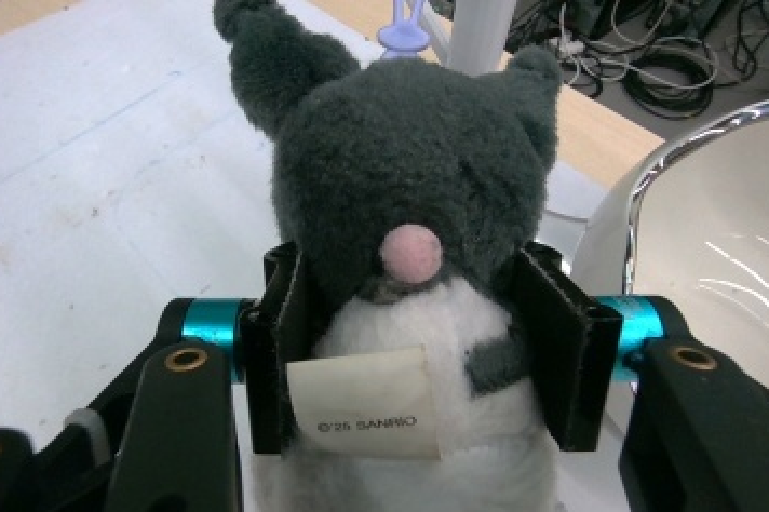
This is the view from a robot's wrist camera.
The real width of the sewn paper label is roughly 0.8in.
